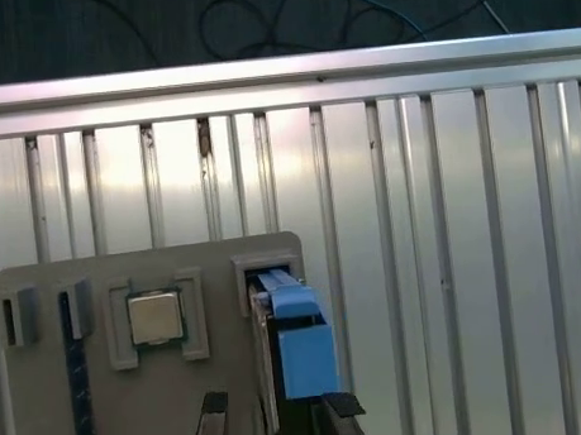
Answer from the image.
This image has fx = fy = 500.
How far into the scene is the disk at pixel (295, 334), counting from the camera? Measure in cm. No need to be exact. 19 centimetres
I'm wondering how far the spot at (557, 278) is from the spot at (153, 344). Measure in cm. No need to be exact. 29 centimetres
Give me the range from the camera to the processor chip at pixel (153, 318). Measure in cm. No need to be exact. 32 centimetres
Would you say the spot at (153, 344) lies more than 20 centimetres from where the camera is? Yes
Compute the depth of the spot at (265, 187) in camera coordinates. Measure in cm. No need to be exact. 35 centimetres
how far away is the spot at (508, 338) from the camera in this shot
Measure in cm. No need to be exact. 37 centimetres
